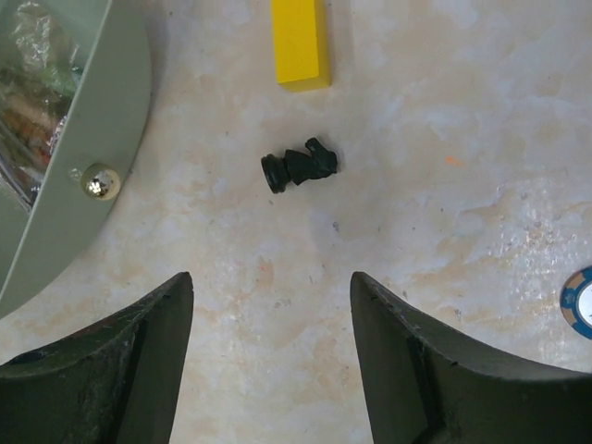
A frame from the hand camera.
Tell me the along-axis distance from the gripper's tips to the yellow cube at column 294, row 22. 14.0 centimetres more.
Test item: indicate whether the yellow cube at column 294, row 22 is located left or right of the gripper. Looks like right.
